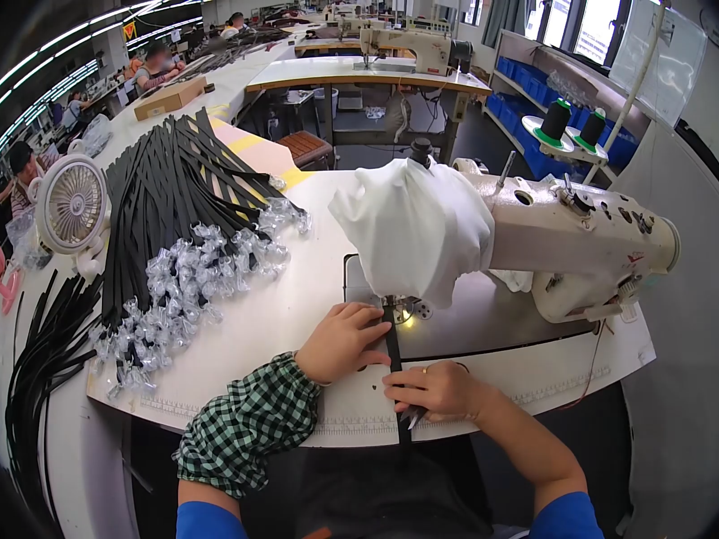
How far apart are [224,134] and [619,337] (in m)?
1.181

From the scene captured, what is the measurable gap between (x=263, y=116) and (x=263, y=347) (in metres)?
2.150

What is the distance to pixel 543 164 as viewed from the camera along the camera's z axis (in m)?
1.582

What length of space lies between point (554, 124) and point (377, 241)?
0.473m

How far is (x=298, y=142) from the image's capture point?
1134mm

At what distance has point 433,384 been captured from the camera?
0.288m

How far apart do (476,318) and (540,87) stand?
7.299 ft

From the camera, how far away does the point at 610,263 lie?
25.6 cm

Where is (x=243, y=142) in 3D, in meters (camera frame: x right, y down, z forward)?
(-0.335, -0.360, 0.681)

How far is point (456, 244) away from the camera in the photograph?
0.189 metres

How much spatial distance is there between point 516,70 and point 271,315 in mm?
2913

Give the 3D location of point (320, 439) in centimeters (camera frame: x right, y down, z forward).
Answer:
(-5.1, 21.5, 29.9)

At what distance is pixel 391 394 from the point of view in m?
0.313

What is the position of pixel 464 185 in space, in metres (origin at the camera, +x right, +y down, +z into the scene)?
(0.093, -0.075, 0.227)

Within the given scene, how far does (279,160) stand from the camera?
62.2 centimetres

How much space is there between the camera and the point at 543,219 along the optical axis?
8.64 inches

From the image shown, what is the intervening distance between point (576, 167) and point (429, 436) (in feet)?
6.984

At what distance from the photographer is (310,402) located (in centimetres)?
29.3
